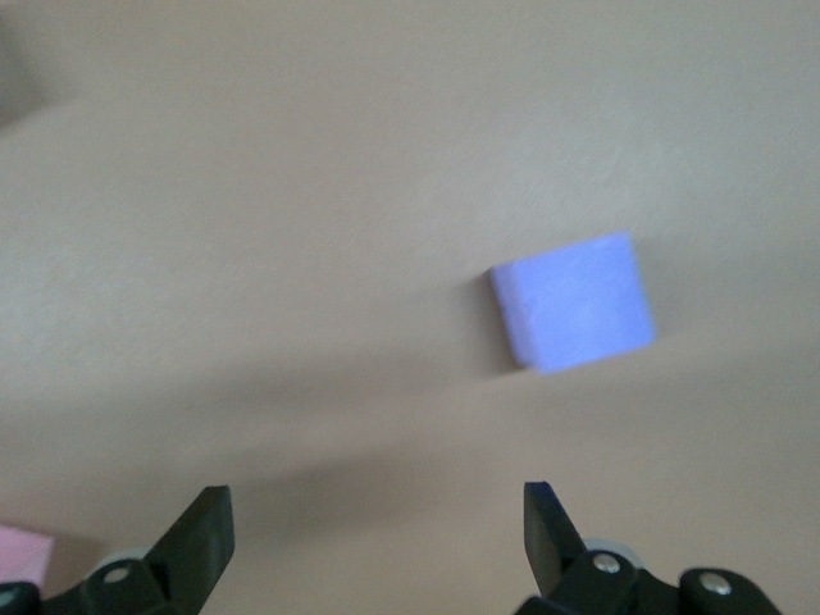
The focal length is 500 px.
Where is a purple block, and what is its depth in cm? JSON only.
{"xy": [573, 301], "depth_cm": 23.9}
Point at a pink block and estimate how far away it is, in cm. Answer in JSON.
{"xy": [23, 550], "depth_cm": 30.5}
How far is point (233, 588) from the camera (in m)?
0.308
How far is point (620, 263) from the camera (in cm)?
23.8
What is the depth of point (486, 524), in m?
0.305
